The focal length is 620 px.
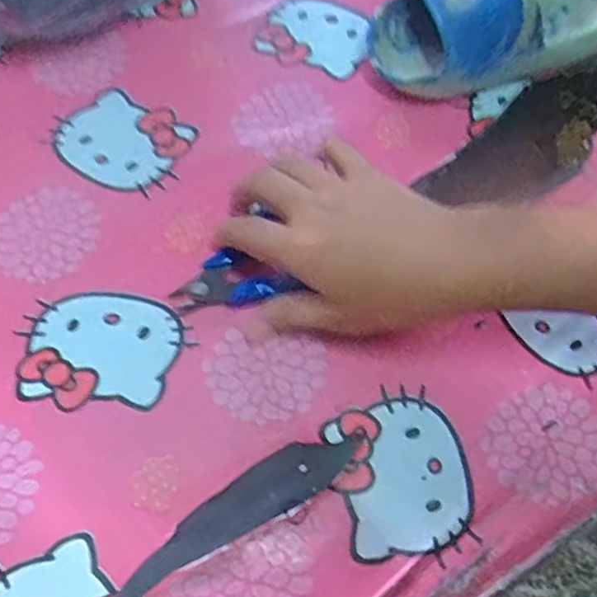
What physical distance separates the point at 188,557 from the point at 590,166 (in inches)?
13.56

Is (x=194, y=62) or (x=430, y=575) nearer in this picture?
(x=430, y=575)

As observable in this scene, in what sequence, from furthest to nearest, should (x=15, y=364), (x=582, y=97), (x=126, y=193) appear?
(x=582, y=97)
(x=126, y=193)
(x=15, y=364)

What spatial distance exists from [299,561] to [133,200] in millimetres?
234

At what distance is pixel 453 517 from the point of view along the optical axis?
308 millimetres

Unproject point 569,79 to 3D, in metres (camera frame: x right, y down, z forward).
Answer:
(0.184, -0.149, 0.443)

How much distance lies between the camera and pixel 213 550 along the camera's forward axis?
11.55 inches

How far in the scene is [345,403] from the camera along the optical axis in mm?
334

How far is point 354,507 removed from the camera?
1.013 feet

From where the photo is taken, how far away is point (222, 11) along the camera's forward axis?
46.9 cm

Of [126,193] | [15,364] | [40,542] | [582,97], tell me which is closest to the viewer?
[40,542]

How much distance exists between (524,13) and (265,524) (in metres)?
0.34

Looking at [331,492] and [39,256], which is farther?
[39,256]

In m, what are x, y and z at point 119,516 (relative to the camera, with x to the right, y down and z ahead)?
(-0.089, 0.108, 0.299)

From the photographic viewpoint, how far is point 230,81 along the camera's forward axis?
0.44 meters

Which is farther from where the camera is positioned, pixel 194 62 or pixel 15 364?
pixel 194 62

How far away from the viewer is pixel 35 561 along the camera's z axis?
0.947 feet

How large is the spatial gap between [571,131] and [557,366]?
6.64 inches

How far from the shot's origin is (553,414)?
337 millimetres

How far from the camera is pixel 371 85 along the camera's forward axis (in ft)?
1.43

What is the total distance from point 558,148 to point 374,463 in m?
0.25

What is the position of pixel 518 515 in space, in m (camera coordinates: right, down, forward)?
(0.110, 0.109, 0.310)

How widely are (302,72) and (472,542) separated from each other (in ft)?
1.06
